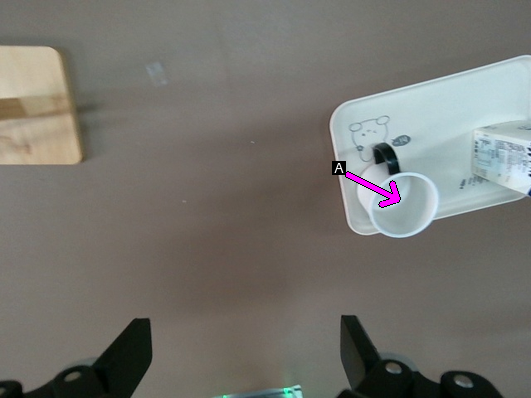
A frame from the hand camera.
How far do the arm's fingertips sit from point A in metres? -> Roughly 0.420 m.
